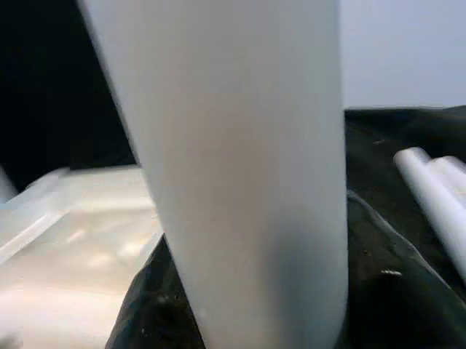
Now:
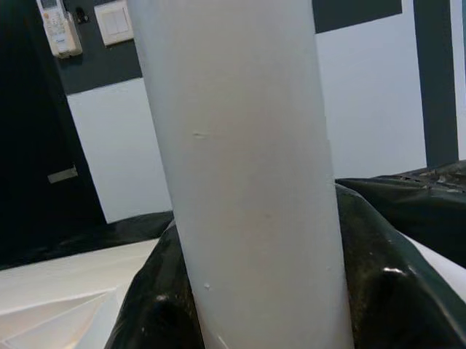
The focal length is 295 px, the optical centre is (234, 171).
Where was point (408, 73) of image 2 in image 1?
out of view
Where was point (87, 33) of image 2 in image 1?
out of view
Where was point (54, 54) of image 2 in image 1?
out of view
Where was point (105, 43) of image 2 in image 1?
out of view
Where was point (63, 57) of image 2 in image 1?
out of view
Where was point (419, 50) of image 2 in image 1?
out of view
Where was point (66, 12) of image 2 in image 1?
out of view
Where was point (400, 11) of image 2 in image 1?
out of view
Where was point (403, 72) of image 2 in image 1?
out of view
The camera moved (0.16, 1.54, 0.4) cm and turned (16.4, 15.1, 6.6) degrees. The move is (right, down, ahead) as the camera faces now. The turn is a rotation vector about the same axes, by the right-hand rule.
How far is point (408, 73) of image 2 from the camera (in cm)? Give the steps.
Same point in image 1: out of view, so can't triangulate
Depth by eye ≈ 60.5 cm
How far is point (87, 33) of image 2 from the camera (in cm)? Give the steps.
Same point in image 1: out of view, so can't triangulate
Depth by eye ≈ 61.7 cm
